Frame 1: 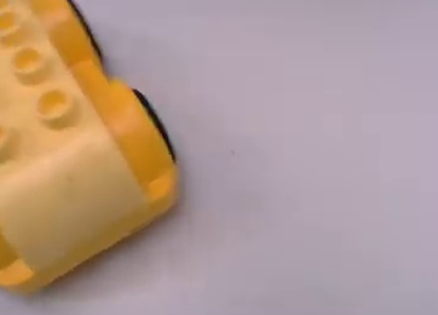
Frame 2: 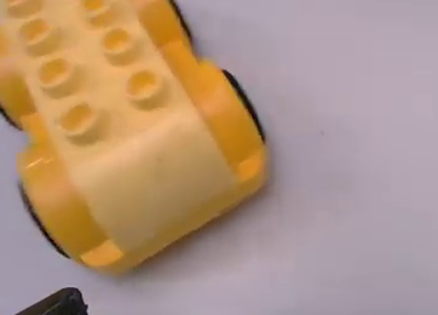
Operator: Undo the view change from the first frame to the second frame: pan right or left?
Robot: right
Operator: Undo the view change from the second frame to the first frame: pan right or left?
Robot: left
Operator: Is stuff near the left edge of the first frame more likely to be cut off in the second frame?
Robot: no
